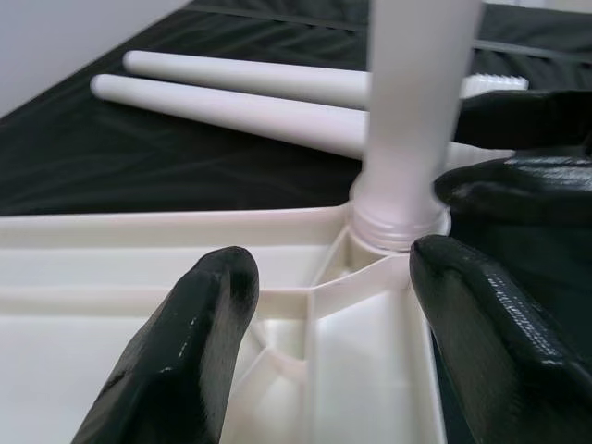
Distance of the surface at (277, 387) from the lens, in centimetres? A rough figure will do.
Maybe 18 centimetres.
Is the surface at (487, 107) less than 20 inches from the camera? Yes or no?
yes
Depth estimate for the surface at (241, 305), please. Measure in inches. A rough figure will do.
Roughly 4 inches from the viewpoint.
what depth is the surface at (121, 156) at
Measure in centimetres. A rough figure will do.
Looks like 34 centimetres.
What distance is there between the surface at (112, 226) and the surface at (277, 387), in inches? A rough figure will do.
6 inches or so.
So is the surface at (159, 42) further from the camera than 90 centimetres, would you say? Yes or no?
no
